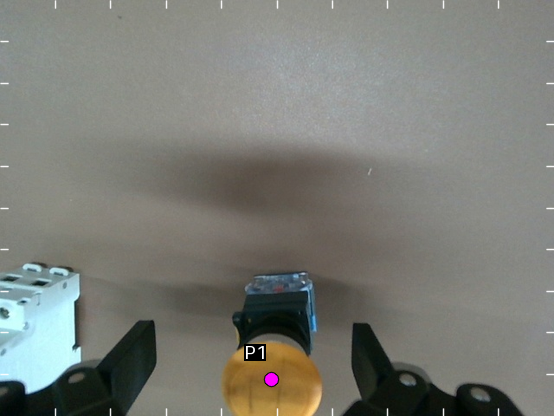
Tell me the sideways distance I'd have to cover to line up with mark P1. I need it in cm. Right by 0.8 centimeters.
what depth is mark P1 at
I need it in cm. 12.2 centimeters.
